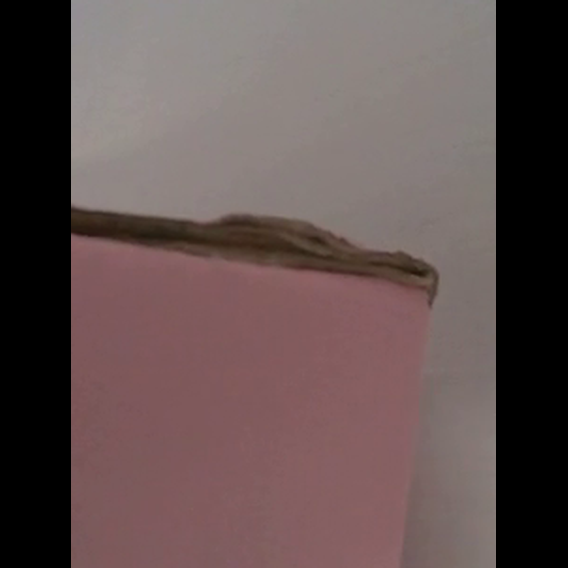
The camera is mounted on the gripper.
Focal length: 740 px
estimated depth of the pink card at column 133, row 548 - 2.2 inches.
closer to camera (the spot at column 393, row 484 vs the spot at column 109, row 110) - The spot at column 393, row 484.
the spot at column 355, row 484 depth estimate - 2.5 inches.
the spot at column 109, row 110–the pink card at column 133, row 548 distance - 4.6 inches.
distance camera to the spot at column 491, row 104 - 3.7 inches.
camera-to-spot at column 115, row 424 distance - 2.2 inches.
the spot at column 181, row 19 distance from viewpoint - 5.9 inches.
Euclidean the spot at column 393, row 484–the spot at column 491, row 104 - 2.1 inches.
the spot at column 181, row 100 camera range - 5.5 inches.
